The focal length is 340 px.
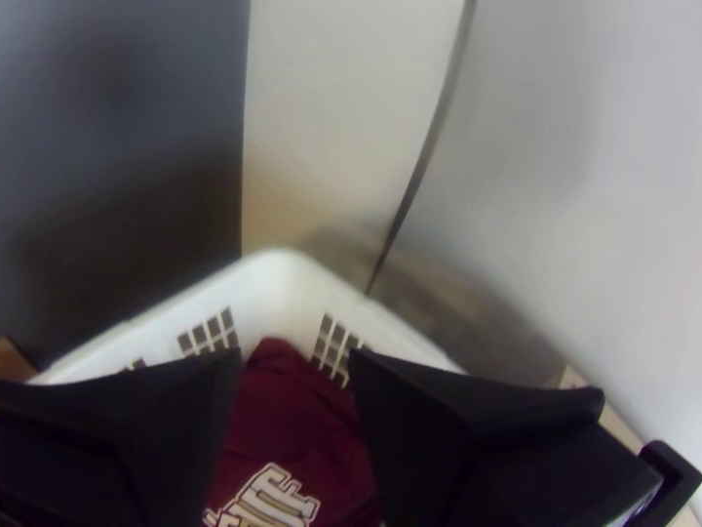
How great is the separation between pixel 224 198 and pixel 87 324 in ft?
2.014

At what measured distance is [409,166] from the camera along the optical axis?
1.993 feet

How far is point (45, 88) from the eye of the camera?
39.7 cm

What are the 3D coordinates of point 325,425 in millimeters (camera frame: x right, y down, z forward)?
(-29, 224, 426)

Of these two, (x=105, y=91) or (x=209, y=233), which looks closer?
(x=105, y=91)

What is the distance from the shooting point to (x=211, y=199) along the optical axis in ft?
3.260

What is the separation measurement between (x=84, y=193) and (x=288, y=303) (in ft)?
1.999

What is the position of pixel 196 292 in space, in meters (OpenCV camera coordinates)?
(-0.192, 0.036, 0.388)

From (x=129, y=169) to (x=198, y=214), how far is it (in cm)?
31.2

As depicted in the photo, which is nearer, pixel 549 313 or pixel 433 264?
pixel 549 313

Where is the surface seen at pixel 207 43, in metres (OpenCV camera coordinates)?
(-0.338, -0.567, 0.664)

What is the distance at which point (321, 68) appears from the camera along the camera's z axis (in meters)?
0.645

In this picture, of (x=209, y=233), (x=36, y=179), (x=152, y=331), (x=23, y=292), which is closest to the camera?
(x=152, y=331)

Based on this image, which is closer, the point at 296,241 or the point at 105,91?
the point at 105,91

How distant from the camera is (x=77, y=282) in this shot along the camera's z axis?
698 millimetres

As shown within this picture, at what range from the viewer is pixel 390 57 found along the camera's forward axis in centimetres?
52.5

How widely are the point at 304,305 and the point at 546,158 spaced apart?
1.353 feet

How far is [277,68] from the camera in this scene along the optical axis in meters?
0.733

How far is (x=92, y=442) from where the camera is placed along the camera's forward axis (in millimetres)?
32

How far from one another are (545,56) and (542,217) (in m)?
0.240

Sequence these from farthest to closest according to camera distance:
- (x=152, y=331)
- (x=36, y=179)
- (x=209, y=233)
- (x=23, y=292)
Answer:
(x=209, y=233) → (x=23, y=292) → (x=36, y=179) → (x=152, y=331)

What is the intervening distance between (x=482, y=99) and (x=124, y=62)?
2.378 ft

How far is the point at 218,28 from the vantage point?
662 mm
